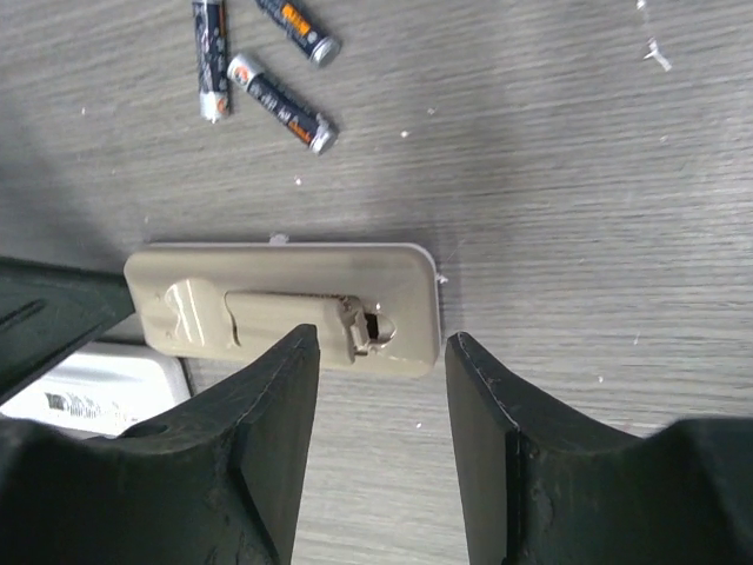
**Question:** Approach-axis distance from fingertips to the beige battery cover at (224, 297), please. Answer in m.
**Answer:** ~0.038 m.

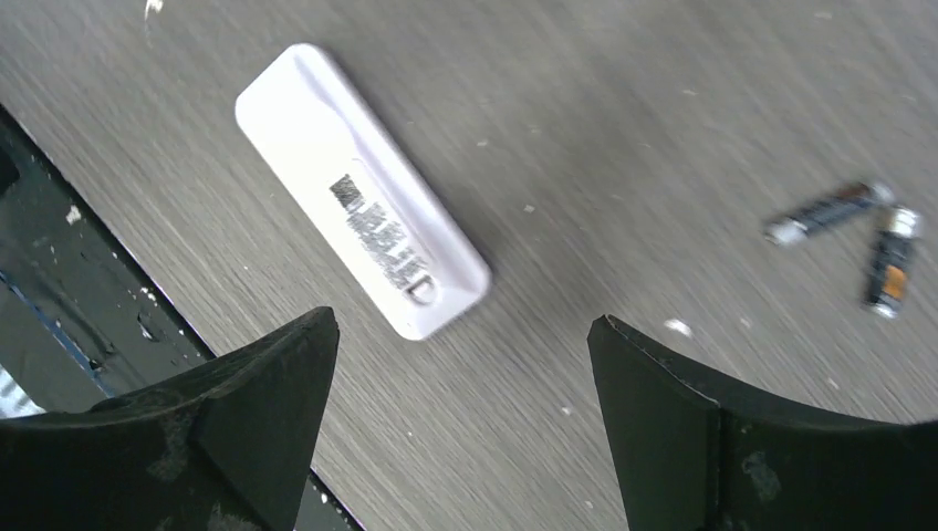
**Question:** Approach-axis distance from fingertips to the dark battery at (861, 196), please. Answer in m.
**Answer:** ~0.054 m.

